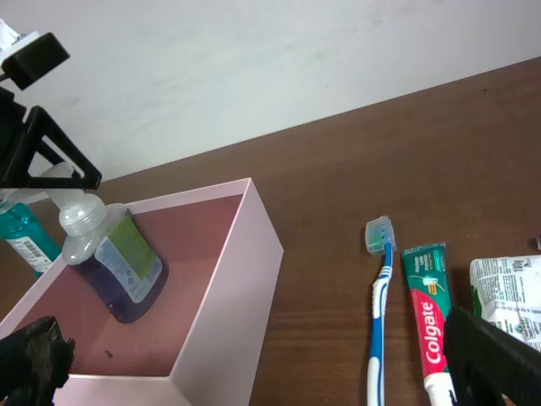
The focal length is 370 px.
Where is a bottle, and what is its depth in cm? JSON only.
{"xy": [107, 252], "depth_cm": 34.3}
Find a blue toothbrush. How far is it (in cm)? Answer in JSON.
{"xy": [380, 231], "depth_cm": 32.7}
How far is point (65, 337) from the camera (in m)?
0.09
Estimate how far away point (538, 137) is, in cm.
36.6
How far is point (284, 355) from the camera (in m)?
0.28
